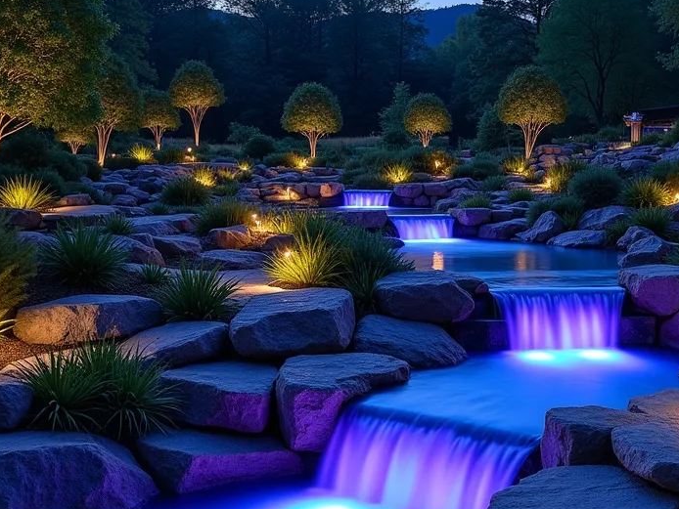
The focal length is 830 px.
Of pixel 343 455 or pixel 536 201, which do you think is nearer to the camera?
pixel 343 455

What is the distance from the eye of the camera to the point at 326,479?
6.61 meters

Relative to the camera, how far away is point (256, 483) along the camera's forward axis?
662 centimetres

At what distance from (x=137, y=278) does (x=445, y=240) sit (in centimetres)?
1037

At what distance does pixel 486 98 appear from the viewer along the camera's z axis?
51.2m

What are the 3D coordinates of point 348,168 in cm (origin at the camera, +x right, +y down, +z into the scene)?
(35, -305, 2989)

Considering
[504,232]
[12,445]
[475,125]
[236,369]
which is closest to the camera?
[12,445]

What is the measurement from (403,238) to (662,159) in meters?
8.85

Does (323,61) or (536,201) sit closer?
(536,201)

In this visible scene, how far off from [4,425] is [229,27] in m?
57.1

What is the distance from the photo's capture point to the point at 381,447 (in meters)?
6.48

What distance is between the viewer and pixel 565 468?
526 centimetres

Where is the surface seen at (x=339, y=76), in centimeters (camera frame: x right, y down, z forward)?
(8, -1213, 5780)

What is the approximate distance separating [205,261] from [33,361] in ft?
14.4

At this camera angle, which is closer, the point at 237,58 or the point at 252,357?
the point at 252,357

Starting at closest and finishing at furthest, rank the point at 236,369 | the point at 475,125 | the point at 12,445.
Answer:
the point at 12,445 < the point at 236,369 < the point at 475,125

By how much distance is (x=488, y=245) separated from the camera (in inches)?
692

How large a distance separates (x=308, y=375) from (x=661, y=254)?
7.64 meters

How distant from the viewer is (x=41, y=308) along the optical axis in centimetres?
808

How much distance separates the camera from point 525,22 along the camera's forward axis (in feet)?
175

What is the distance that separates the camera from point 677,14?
28.0 meters

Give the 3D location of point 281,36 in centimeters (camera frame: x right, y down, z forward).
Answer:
(-406, -1543, 6053)

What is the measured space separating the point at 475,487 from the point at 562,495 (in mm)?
1066
